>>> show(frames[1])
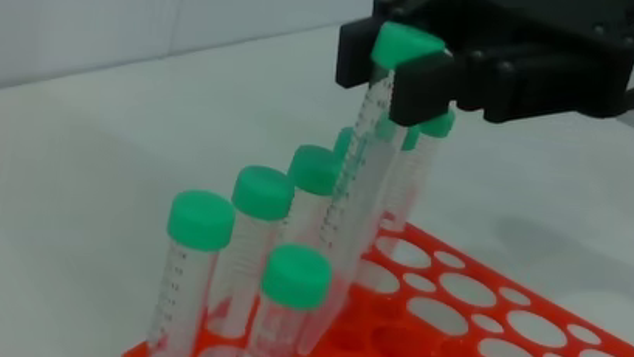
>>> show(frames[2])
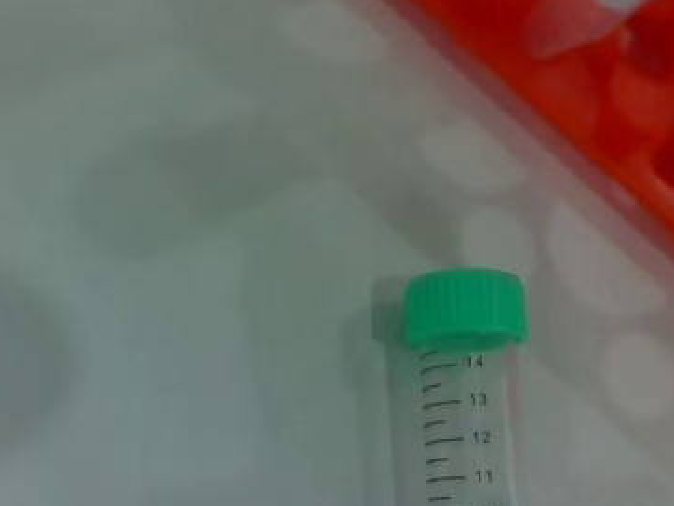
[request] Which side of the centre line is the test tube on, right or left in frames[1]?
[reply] Left
